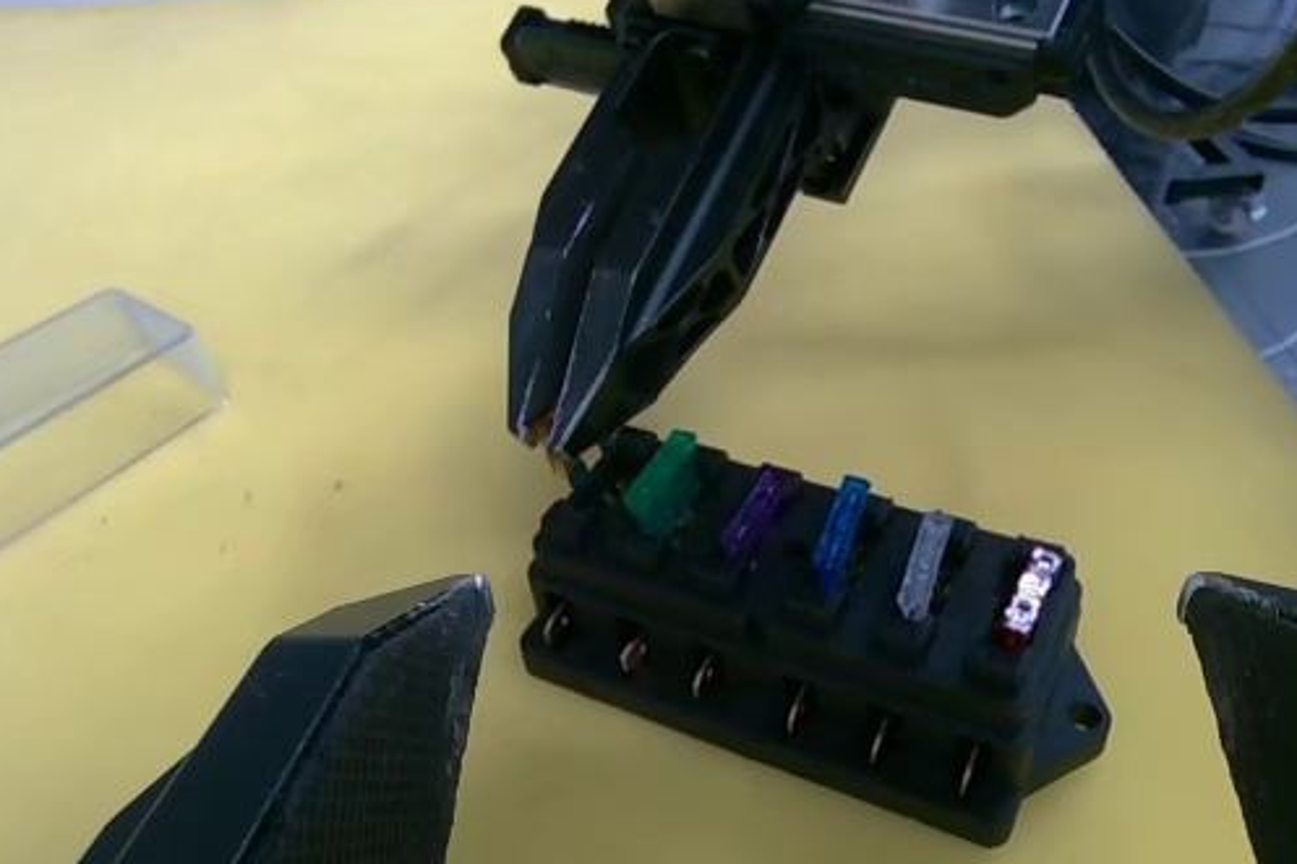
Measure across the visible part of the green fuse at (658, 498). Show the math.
Real size ~ 1.6 cm
Opposite edges: (637, 526), (695, 449)
Size in the image = sqrt((695 - 637)**2 + (526 - 449)**2) = 96 px
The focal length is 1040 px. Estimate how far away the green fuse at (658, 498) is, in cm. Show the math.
Depth = focal length * real size / size in the image = 1040 * 1.6 / 96 = 17.3 cm
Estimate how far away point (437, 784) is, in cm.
8.7
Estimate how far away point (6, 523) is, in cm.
22.8
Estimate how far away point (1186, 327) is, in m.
0.258
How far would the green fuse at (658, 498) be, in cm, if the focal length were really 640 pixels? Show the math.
Depth = focal length * real size / size in the image = 640 * 1.6 / 96 = 10.7 cm
